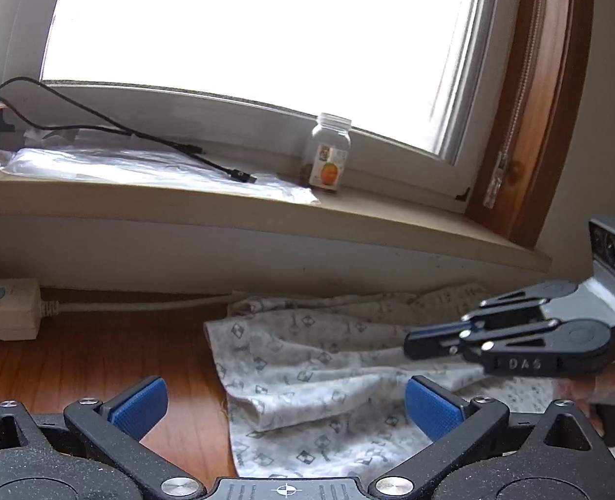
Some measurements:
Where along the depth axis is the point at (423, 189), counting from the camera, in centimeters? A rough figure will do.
54 cm.
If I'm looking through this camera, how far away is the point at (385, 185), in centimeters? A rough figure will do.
51 cm.
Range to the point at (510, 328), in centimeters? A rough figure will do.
20 cm.
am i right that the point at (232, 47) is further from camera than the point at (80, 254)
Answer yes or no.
Yes.
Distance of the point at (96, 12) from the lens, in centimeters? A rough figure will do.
29 cm.
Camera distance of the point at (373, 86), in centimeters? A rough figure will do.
47 cm.
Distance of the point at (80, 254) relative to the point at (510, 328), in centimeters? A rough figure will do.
34 cm.
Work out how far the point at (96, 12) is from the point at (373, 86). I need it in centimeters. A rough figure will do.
37 cm.
